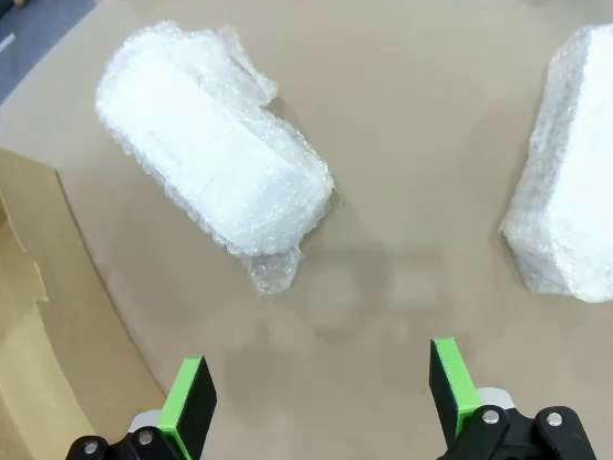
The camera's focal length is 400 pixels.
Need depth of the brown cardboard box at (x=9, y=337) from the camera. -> 0.286m.
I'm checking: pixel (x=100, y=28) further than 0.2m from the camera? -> Yes.
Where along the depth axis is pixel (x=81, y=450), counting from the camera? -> 0.083m.
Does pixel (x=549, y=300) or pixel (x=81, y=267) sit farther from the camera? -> Pixel (x=81, y=267).
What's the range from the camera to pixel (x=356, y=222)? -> 0.250m.
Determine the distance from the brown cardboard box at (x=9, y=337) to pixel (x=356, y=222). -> 0.322m.
